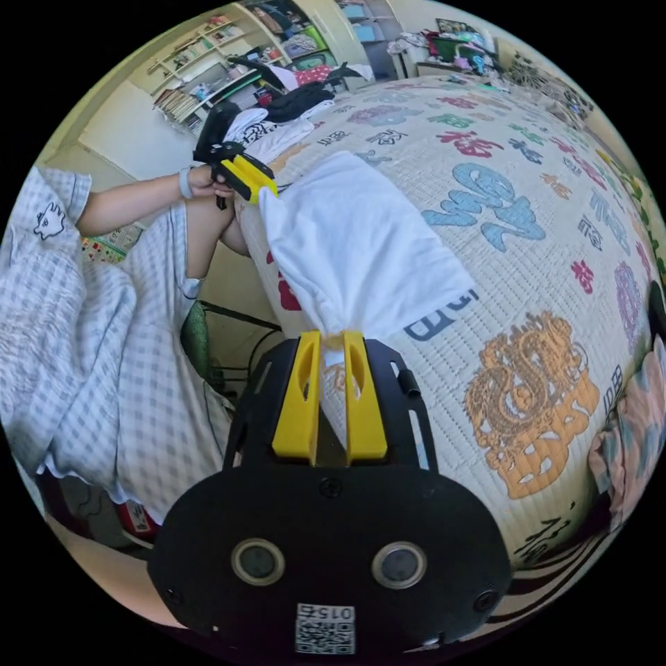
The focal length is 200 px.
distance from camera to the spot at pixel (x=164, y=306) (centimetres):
22
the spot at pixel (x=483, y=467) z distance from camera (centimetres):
12
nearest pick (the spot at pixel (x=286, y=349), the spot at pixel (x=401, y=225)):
spot at pixel (x=286, y=349)
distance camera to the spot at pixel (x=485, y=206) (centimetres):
15
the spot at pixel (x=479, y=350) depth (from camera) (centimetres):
14
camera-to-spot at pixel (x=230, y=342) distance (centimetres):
86
